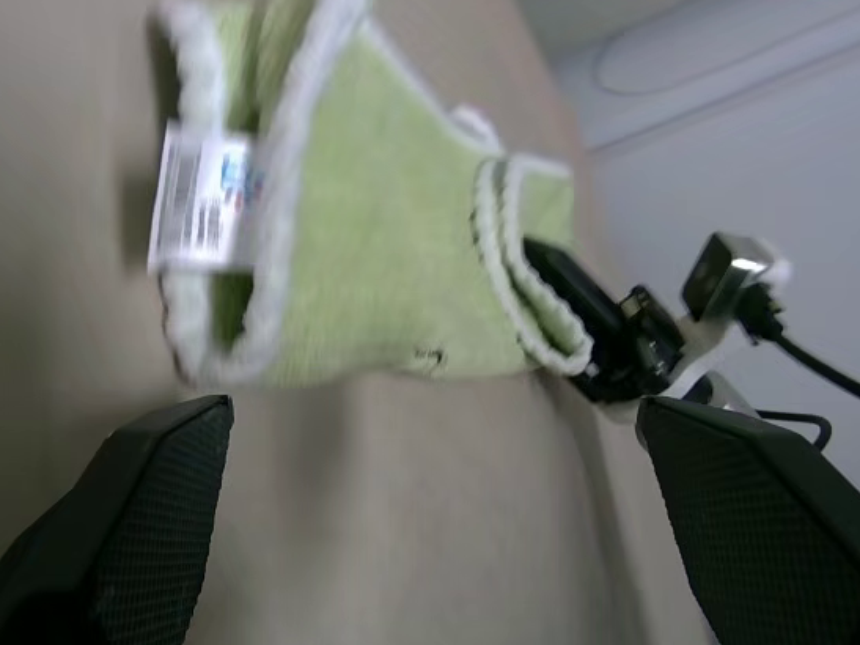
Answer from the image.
Question: Locate a white label and estimate the distance from the camera (inches). If it isn't there, say n/a.
Answer: (202,199), 5.0 inches

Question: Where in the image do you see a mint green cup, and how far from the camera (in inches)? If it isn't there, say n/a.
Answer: n/a

